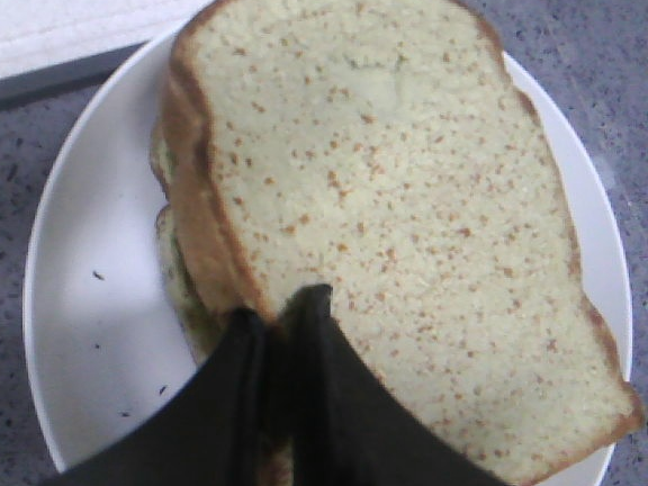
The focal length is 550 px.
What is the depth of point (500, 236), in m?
0.14
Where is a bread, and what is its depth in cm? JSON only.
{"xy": [401, 188], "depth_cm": 13.5}
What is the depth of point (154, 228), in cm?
14.9
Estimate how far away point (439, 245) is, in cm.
13.7
